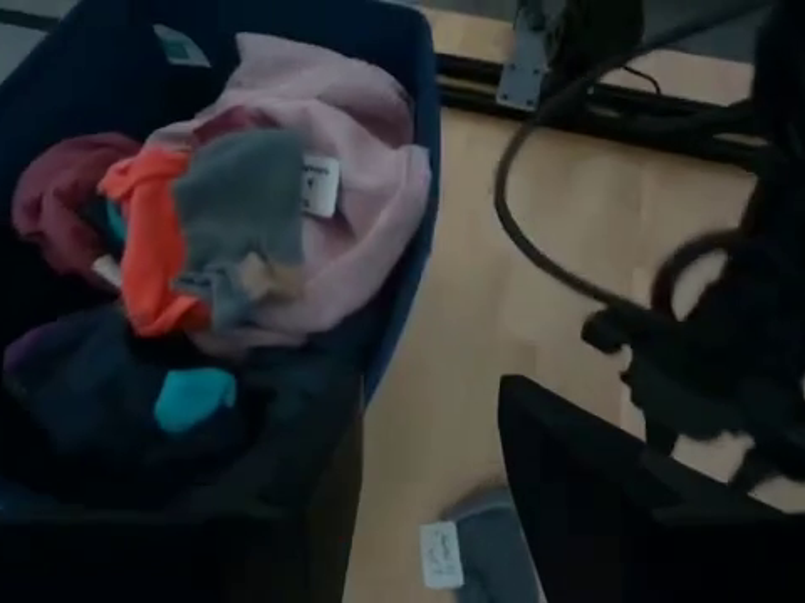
- The white tag at 321,175 vs. the pink garment at 61,178 — which is nearer the gripper?
(A) the white tag (B) the pink garment
- A
